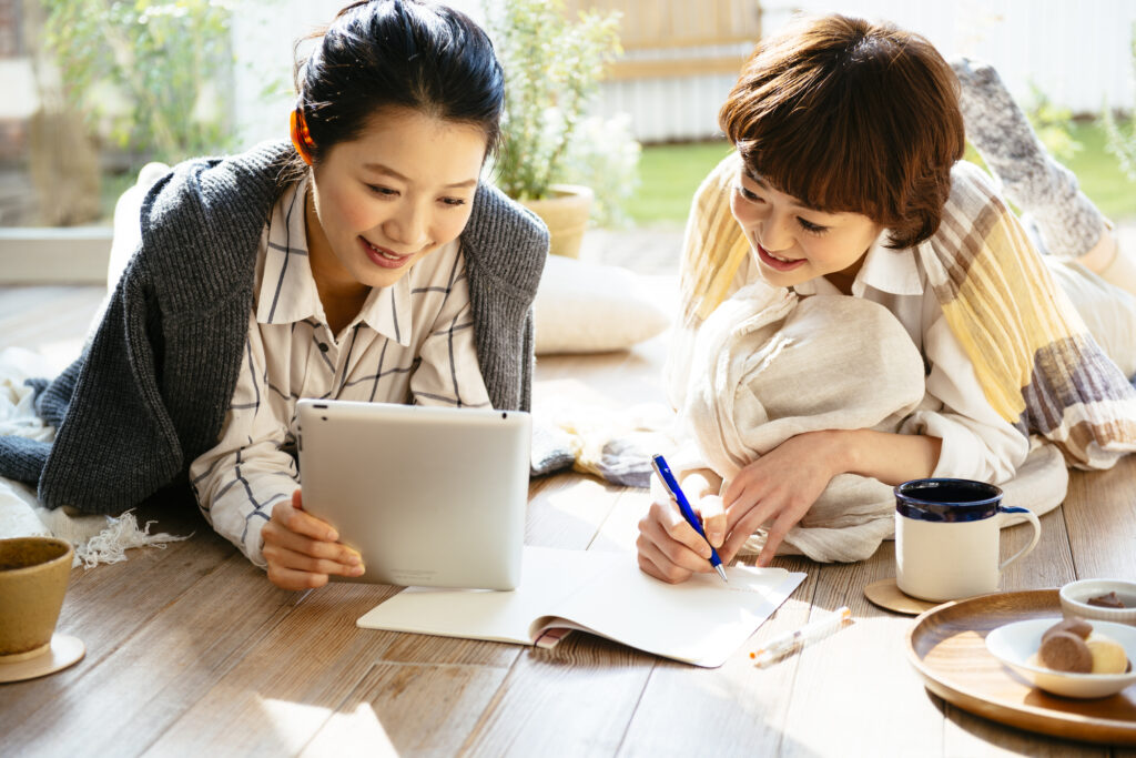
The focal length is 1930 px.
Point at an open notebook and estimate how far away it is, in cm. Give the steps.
Pixel: (600, 605)
Opposite edges: (358, 622), (794, 587)
Apparent size = sqrt((794 - 358)^2 + (622 - 587)^2) = 437 px
Actual size ≈ 43.5 cm
Depth = focal length * actual size / apparent size = 1930 * 43.5 / 437 = 192.1 cm
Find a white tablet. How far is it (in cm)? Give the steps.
Pixel: (419, 488)
Opposite edges: (298, 441), (524, 529)
Apparent size = sqrt((524 - 298)^2 + (529 - 441)^2) = 243 px
Actual size ≈ 23.5 cm
Depth = focal length * actual size / apparent size = 1930 * 23.5 / 243 = 186.6 cm
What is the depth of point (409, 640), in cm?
188.5
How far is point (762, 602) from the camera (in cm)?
193.9
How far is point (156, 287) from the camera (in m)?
2.097
